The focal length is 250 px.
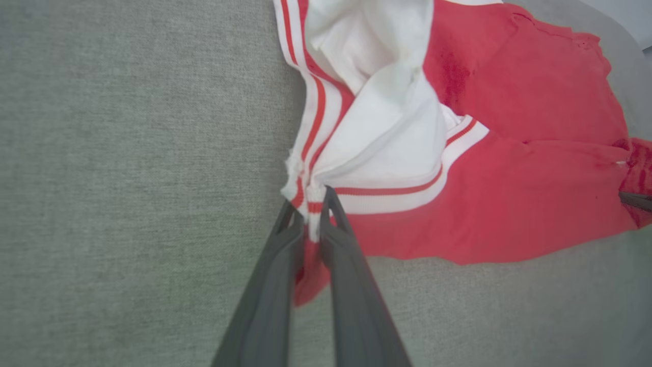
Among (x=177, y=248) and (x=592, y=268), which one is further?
(x=592, y=268)

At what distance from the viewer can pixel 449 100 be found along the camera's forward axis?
0.18 m

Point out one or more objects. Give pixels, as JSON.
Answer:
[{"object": "striped sleeve hem", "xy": [310, 201]}]

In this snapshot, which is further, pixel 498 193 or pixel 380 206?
pixel 498 193

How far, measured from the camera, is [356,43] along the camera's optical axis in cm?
12.9

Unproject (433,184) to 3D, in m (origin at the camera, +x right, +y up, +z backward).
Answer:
(0.059, -0.005, -0.134)

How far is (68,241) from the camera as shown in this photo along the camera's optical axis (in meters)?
0.11

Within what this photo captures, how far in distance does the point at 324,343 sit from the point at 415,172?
105 mm

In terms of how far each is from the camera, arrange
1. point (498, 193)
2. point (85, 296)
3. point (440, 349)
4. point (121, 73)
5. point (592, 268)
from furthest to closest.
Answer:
1. point (592, 268)
2. point (498, 193)
3. point (440, 349)
4. point (121, 73)
5. point (85, 296)

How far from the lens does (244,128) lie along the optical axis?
0.14m

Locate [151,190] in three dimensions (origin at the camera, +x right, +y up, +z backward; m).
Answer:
(-0.084, -0.008, -0.120)

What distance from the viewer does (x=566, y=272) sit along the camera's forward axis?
0.21 meters

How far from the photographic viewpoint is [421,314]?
15.5 centimetres

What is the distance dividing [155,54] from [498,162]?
23.7cm

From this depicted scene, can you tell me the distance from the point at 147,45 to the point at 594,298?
40.4 centimetres

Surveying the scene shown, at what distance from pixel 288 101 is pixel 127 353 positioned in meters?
0.15

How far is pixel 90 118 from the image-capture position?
118 millimetres

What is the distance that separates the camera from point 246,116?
0.14m
